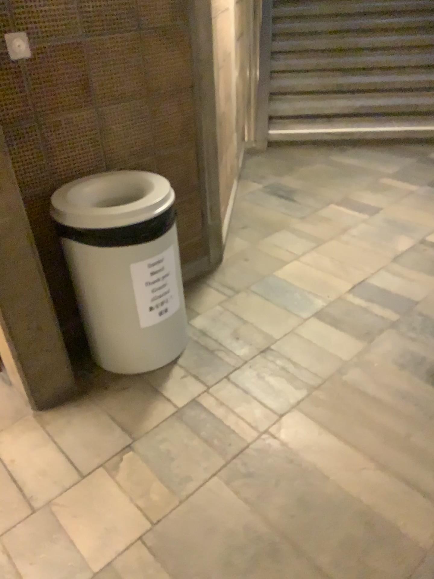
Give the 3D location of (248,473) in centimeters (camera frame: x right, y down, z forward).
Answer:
(11, 62, 156)

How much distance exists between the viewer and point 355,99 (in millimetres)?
4621

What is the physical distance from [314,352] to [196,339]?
0.53 metres

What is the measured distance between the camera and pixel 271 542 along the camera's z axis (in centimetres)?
136

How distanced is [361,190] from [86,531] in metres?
2.96

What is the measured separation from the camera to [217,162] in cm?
274

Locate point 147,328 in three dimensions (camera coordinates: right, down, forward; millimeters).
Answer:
(-274, 177, 1872)

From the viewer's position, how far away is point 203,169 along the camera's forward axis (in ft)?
7.89

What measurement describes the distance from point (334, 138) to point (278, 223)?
1.85 metres

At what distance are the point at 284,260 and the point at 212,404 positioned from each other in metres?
1.16

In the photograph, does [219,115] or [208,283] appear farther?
[219,115]

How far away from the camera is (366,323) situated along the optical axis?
2.20 metres

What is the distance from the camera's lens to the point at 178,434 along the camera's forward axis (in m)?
1.71

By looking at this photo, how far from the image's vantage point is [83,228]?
164 centimetres

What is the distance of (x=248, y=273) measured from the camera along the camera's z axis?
2.62 meters

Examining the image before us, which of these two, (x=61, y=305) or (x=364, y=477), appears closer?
(x=364, y=477)

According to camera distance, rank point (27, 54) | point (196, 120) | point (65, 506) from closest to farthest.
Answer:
point (65, 506)
point (27, 54)
point (196, 120)

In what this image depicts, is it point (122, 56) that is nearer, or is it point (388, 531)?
point (388, 531)

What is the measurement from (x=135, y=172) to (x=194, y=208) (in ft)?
1.81

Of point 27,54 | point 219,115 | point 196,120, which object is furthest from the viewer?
point 219,115

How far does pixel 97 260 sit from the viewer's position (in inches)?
67.4

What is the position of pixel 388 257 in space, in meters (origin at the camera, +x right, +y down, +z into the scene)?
(0.98, -0.14, 2.69)

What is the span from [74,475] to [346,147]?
3.77 meters
